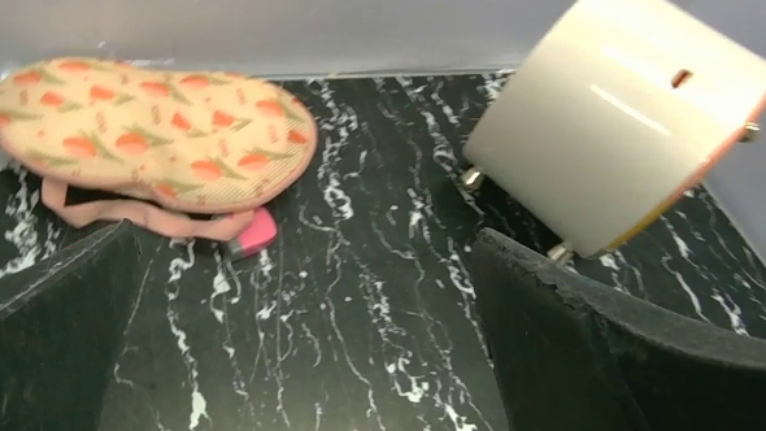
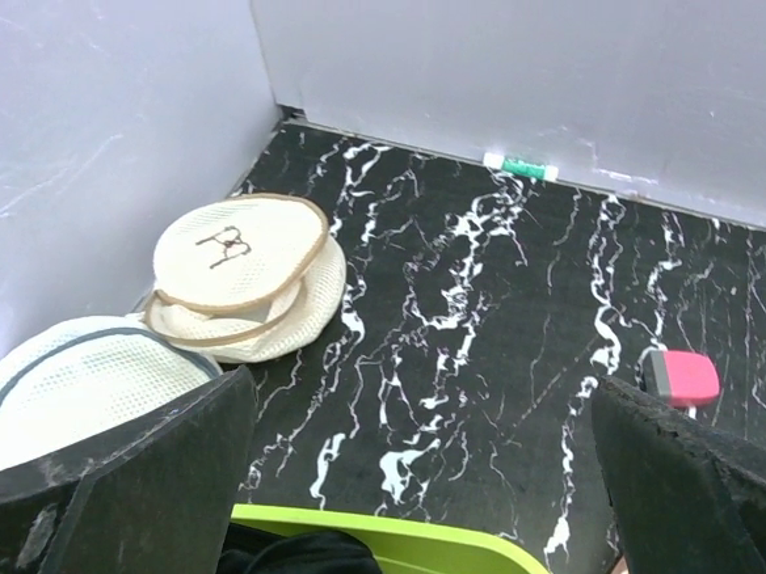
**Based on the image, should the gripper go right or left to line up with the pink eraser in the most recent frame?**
Right

